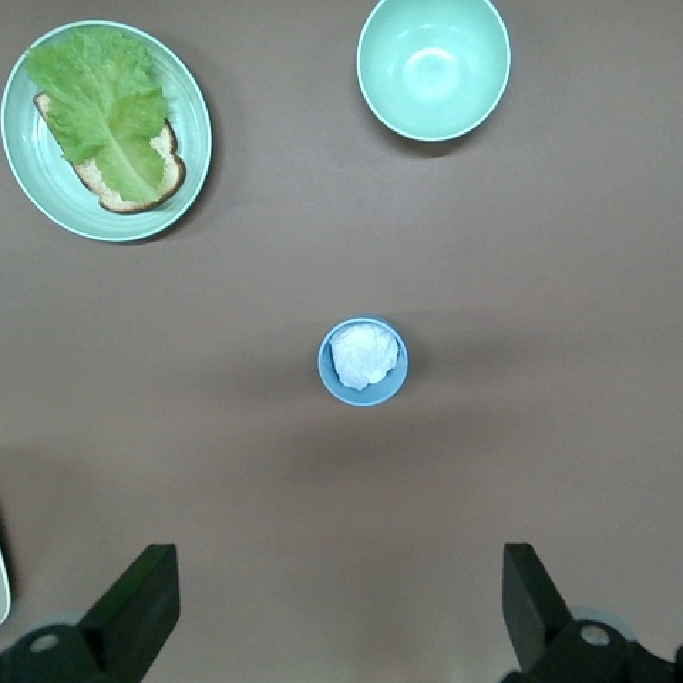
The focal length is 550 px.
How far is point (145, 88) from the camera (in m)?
0.507
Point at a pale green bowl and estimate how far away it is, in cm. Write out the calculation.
Position in the image: (434, 57)
Opposite edges: (357, 71), (508, 71)
Apparent size = 508 - 357 = 151 px
Physical size ≈ 13.5 cm
Depth = focal length * physical size / apparent size = 550 * 13.5 / 151 = 49.2 cm
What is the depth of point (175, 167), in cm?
53.5
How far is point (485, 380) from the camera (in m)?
0.592
